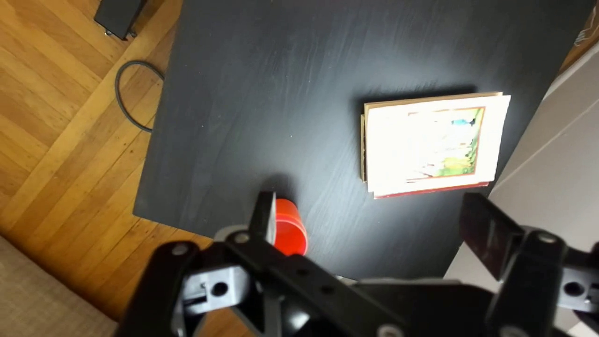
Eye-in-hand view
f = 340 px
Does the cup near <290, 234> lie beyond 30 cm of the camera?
yes
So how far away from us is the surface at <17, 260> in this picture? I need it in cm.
98.5 cm
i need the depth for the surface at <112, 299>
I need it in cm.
115.7 cm
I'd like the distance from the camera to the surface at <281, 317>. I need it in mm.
99 mm
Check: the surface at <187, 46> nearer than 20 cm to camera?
no
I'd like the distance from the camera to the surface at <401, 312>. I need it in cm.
8.4 cm
